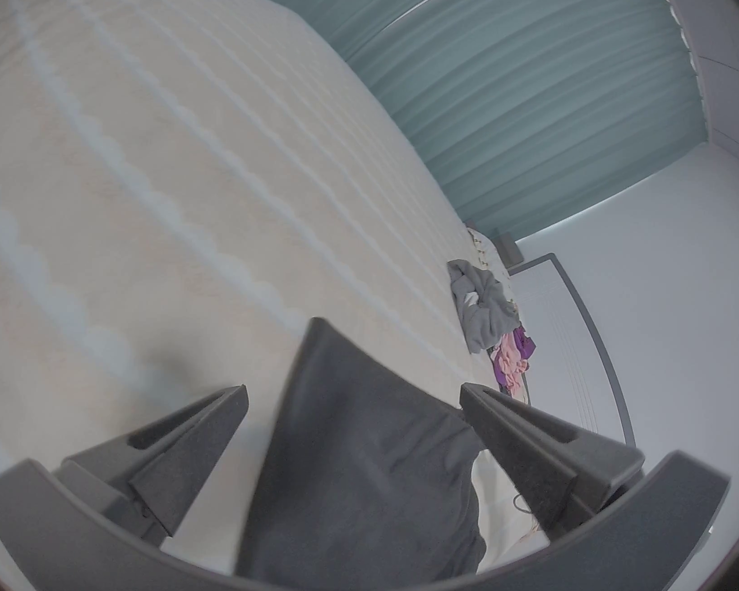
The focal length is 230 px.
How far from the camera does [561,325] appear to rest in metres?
1.07

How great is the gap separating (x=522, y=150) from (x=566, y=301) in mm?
960

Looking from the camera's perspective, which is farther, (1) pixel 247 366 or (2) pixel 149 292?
(1) pixel 247 366

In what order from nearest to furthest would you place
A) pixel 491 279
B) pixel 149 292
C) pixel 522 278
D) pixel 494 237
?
1. pixel 149 292
2. pixel 491 279
3. pixel 522 278
4. pixel 494 237

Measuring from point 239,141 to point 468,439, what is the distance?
1.491ft

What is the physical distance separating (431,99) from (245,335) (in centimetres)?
153.6

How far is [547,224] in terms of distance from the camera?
59.49 inches

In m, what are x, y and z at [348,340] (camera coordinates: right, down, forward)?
(-0.017, 0.036, 0.187)

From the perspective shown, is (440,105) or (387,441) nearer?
(387,441)

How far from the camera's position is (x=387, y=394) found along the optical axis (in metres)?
0.20

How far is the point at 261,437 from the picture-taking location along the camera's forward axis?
11.4cm

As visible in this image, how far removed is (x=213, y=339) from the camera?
4.40 inches

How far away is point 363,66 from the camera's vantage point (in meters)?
0.95

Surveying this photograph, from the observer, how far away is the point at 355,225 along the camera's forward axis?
0.28 m

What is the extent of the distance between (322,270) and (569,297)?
4.939ft

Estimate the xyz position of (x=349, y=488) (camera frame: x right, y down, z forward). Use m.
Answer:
(-0.011, 0.131, 0.134)

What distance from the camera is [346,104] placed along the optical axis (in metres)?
0.45

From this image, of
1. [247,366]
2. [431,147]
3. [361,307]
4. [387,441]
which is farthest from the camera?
[431,147]

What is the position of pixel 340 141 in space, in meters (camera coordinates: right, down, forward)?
(-0.045, -0.251, 0.333)

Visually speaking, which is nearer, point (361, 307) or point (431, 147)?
point (361, 307)

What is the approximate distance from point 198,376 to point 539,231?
2100 millimetres

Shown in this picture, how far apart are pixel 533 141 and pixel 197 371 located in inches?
71.26

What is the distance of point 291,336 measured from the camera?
0.509ft
